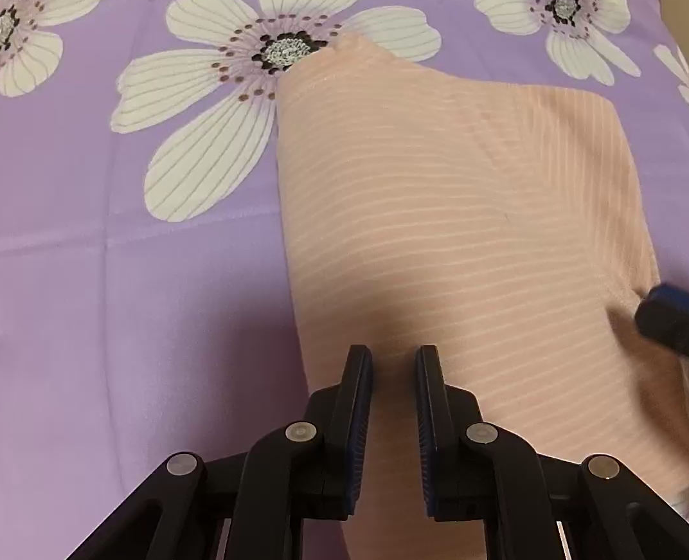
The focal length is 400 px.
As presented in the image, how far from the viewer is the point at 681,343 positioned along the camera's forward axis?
0.11 m

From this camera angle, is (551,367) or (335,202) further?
(335,202)

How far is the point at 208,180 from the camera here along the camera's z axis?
19.4 centimetres

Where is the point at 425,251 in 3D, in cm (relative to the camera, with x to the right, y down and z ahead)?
(2.9, -1.0, 14.0)

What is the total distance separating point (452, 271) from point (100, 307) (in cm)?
15.7

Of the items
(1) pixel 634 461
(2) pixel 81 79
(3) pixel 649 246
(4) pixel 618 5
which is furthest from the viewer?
(4) pixel 618 5

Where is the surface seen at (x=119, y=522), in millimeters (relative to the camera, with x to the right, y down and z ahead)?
(-44, 45, 55)

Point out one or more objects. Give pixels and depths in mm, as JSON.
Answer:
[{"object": "bed", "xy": [81, 265], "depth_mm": 167}]

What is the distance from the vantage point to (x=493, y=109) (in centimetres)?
18.6

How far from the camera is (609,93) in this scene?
0.28 meters

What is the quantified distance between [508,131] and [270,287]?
0.14m

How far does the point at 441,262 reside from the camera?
0.14 metres

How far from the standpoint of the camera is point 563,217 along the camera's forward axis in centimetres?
16.9

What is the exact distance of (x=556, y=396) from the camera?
12.5 centimetres

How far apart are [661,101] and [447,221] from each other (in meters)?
0.39

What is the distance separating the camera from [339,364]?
0.13 m

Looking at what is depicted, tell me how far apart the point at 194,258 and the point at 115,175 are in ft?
0.24

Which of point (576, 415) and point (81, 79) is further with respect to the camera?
point (81, 79)
